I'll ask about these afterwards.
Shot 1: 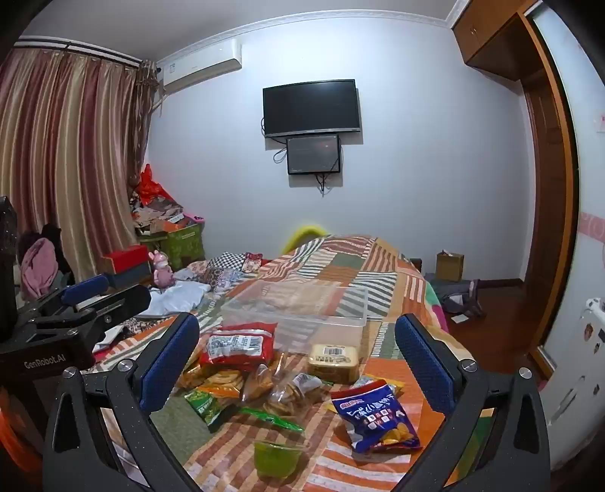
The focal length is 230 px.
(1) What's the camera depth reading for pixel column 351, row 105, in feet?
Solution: 4.7 ft.
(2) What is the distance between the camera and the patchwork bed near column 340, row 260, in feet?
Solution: 2.7 ft.
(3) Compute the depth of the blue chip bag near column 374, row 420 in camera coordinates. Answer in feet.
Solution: 0.6 ft.
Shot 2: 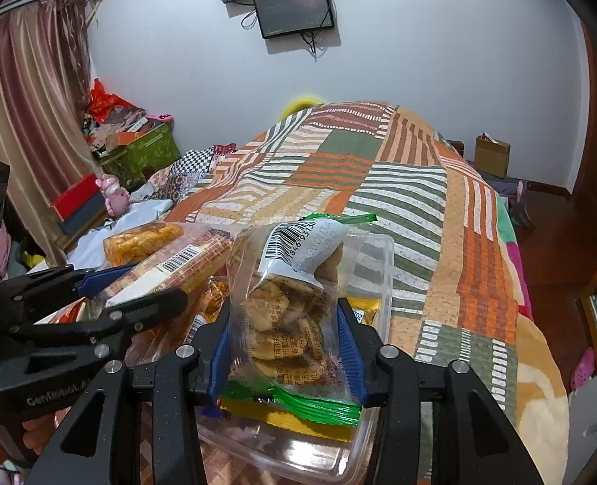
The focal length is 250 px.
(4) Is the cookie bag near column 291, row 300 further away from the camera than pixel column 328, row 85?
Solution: No.
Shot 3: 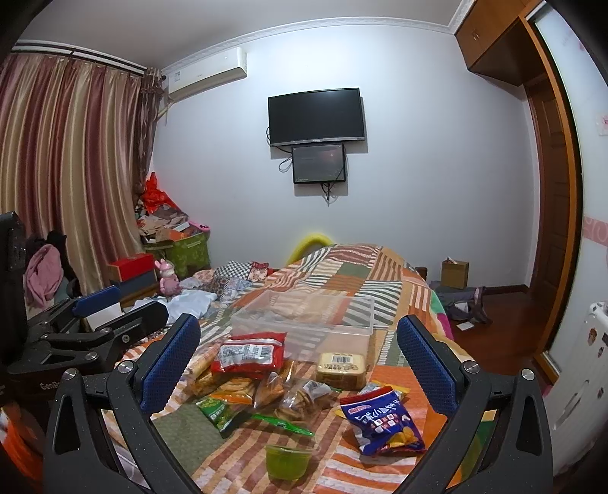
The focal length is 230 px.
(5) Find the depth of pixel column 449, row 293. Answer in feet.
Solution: 4.5 ft.
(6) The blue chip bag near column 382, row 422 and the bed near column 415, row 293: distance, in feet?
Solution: 1.7 ft.
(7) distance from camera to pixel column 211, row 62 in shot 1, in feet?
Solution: 4.7 ft.
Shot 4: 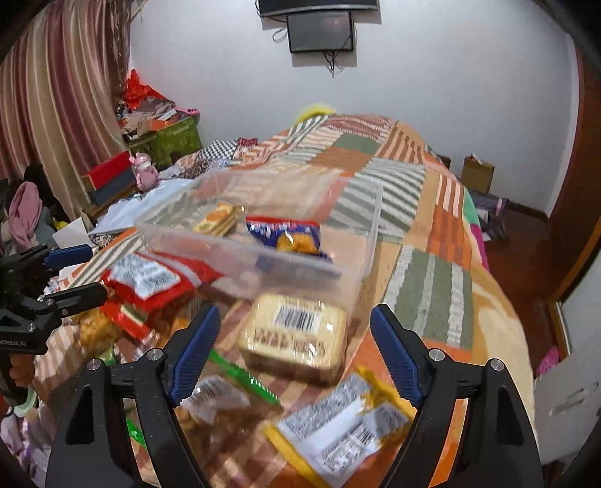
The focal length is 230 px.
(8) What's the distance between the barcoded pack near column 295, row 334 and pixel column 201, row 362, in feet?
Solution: 0.3 ft.
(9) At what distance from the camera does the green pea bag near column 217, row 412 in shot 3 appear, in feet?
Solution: 0.8 ft.
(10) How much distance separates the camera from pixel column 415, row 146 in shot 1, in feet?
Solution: 4.8 ft.
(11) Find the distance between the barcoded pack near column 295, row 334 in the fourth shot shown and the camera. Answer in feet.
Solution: 0.5 ft.
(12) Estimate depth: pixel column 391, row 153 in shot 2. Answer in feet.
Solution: 1.3 ft.
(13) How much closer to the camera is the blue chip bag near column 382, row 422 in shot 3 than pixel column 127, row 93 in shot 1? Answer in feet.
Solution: 4.0 ft.
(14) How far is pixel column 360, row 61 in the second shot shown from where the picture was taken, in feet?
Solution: 3.5 ft.
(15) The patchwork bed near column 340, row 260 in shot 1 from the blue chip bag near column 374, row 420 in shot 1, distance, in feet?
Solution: 2.1 ft.
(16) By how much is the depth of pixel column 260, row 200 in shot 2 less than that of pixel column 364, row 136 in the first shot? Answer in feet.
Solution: 4.0 ft.
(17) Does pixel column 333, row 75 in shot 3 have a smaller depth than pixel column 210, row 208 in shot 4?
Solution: No.
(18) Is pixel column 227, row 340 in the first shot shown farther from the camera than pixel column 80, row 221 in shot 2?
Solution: No.
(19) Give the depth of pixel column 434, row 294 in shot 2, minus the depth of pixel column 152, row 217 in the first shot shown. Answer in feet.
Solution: -5.1 ft.
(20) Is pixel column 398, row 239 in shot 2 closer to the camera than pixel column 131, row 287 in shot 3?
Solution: Yes.
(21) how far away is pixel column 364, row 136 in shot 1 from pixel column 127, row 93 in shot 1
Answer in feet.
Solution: 7.3 ft.
